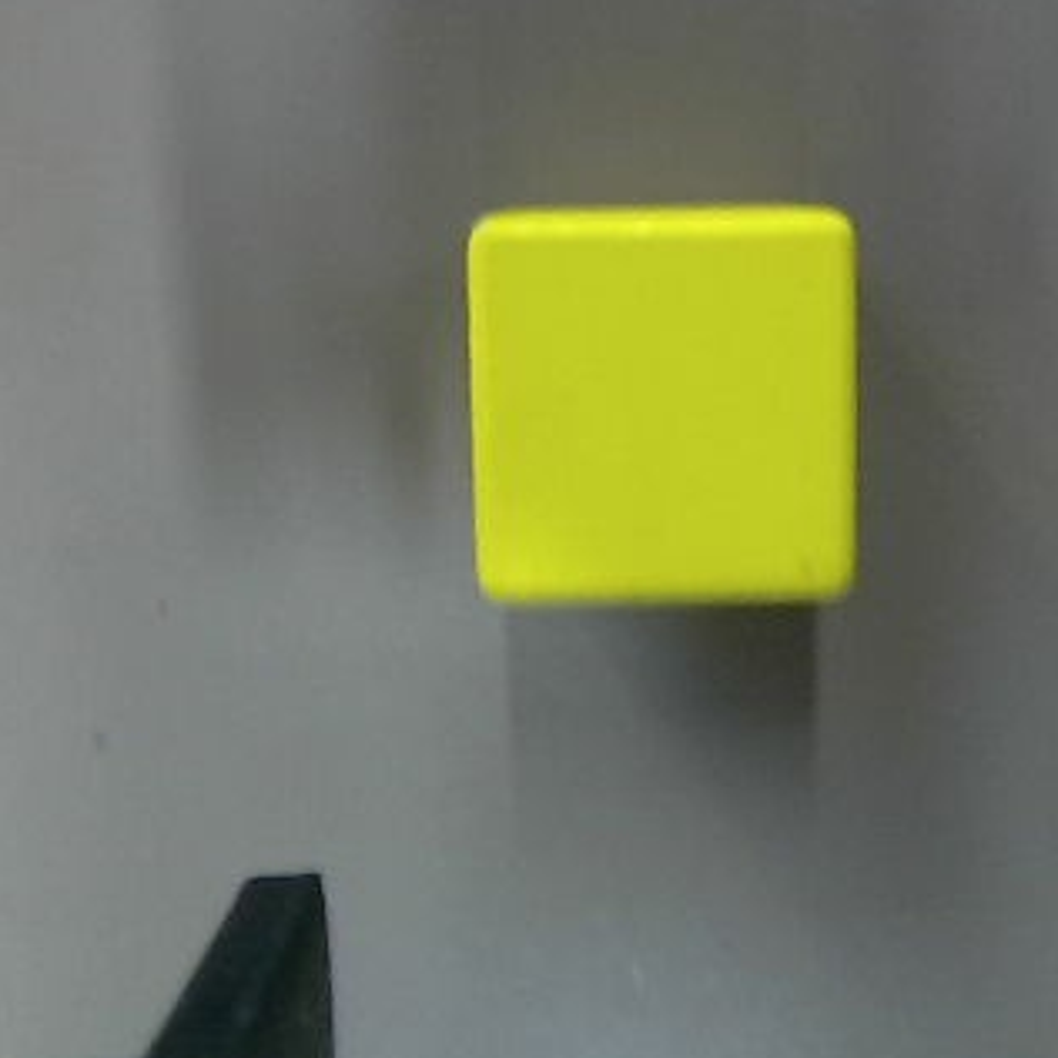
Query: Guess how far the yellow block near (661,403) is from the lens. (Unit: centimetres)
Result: 19.7 centimetres.
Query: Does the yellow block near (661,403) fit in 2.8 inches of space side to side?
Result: Yes.
